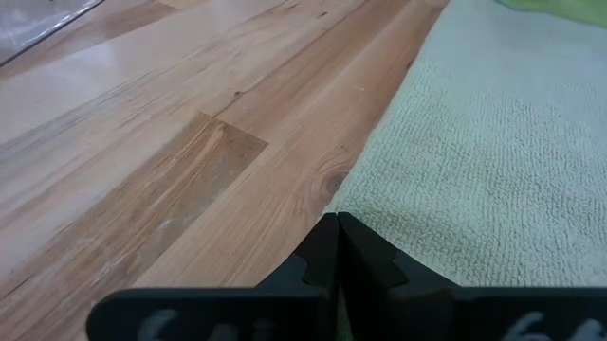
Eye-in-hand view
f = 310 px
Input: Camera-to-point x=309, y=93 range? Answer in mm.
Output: 168 millimeters, roughly.
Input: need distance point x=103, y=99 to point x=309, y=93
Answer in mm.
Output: Close to 102 millimeters.
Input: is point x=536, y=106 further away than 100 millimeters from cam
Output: Yep.
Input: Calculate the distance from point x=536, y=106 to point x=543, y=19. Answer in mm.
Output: approx 133 millimeters
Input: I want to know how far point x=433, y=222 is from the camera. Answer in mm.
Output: It's roughly 117 millimeters from the lens.
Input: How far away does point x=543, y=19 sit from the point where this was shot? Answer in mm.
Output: It's 248 millimeters away.
